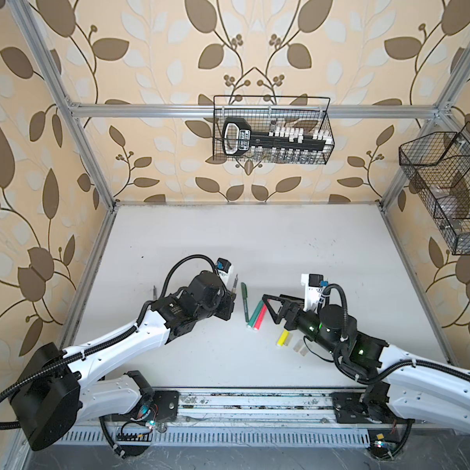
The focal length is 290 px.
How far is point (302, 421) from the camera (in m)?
0.74
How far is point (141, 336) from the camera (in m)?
0.52
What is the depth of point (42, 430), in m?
0.40
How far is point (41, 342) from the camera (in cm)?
83.3
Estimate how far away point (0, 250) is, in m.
0.69
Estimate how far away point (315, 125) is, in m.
0.97
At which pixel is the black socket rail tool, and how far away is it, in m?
(281, 143), 0.834 m
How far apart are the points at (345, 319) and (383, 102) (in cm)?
75.1
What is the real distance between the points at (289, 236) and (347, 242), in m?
0.22
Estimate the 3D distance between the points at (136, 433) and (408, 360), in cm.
66.8
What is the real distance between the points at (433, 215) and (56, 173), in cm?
109.3
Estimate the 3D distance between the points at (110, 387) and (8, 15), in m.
0.93
